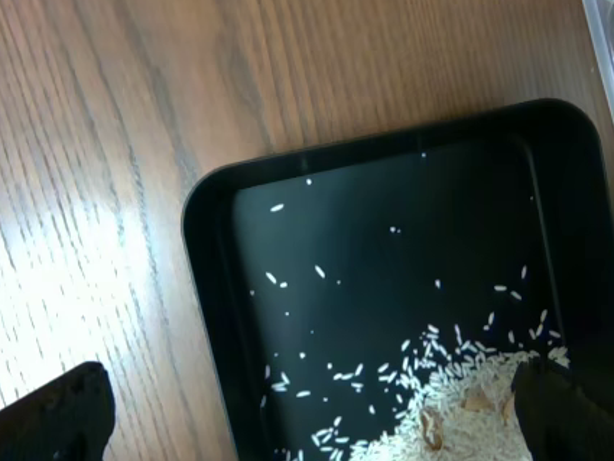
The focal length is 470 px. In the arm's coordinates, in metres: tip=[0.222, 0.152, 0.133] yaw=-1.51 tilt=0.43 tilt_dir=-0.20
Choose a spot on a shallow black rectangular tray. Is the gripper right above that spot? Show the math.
Shallow black rectangular tray: at (210, 305)
Going straight down, the gripper lands at: (276, 273)
Error right in the image ≈ -0.031 m
Error up in the image ≈ -0.011 m
Image right, in the arm's axes = (cos(yaw), sin(yaw)) = (cos(-1.51), sin(-1.51)) = (0.061, -0.998)
Image up, in the arm's axes = (-sin(yaw), cos(yaw)) = (0.998, 0.061)
Move = error right · image right + error up · image up = -0.031 · (0.061, -0.998) + (-0.011) · (0.998, 0.061) = (-0.013, 0.030) m
Target = tip + move = (0.222, 0.152) + (-0.013, 0.030) = (0.209, 0.182) m
Distance to move = √((-0.013)² + 0.030²) = 0.033 m
Lined up (within 0.02 m)? 0.033 ≥ 0.02, so no
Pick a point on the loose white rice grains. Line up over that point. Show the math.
Loose white rice grains: at (452, 406)
Going straight down, the gripper lands at: (276, 273)
Error right in the image ≈ 0.094 m
Error up in the image ≈ -0.072 m
Image right, in the arm's axes = (cos(yaw), sin(yaw)) = (cos(-1.51), sin(-1.51)) = (0.061, -0.998)
Image up, in the arm's axes = (-sin(yaw), cos(yaw)) = (0.998, 0.061)
Move = error right · image right + error up · image up = 0.094 · (0.061, -0.998) + (-0.072) · (0.998, 0.061) = (-0.066, -0.098) m
Target = tip + move = (0.222, 0.152) + (-0.066, -0.098) = (0.156, 0.054) m
Distance to move = √((-0.066)² + (-0.098)²) = 0.118 m
Lined up before moving (within 0.02 m)? 0.118 ≥ 0.02, so no
